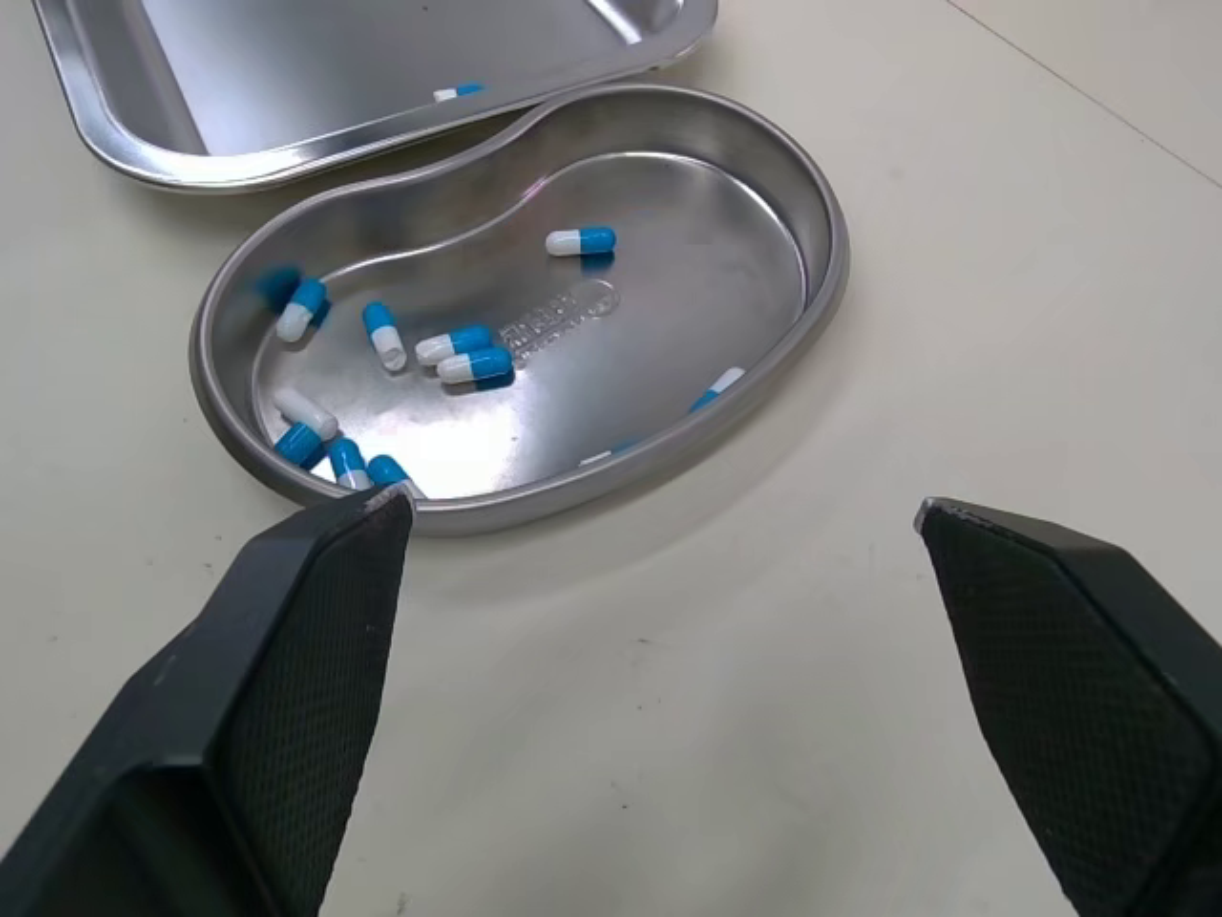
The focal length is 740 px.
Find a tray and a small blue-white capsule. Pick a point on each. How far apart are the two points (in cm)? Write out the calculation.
Tray: pixel (728, 272), depth ≈ 22.9 cm
Small blue-white capsule: pixel (468, 339), depth ≈ 20.3 cm
Offset in the image plane ≈ 8.0 cm
Depth offset = 22.9 - 20.3 = 2.6 cm
Straight-line distance = √(offset in the image plane² + depth offset²) = √(8.0² + 2.6²) = 8.4 cm
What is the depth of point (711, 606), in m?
0.173
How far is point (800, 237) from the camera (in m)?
0.226
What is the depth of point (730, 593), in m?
0.175
